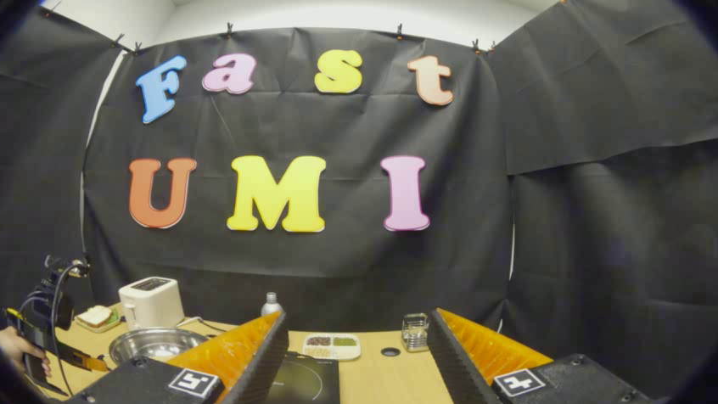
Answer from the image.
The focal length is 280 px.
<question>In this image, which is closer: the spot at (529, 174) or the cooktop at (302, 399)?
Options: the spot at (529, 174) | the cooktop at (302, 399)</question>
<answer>the cooktop at (302, 399)</answer>
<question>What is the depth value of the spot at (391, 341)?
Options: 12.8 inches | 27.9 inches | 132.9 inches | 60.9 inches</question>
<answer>27.9 inches</answer>
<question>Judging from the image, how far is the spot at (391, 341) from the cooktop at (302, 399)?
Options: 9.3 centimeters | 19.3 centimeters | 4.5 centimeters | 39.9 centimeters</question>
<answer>39.9 centimeters</answer>
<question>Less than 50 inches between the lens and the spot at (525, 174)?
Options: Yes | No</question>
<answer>Yes</answer>
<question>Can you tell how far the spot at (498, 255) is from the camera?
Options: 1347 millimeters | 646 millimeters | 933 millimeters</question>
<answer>933 millimeters</answer>
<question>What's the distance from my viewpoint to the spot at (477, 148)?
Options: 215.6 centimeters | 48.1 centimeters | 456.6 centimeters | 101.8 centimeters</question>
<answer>101.8 centimeters</answer>
